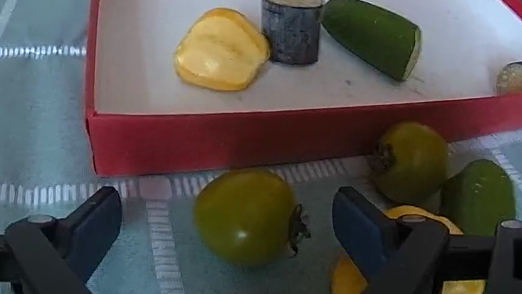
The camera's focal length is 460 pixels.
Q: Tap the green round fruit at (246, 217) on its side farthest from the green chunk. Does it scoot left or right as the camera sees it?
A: right
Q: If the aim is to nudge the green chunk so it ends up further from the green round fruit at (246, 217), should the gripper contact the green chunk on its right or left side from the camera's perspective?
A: left
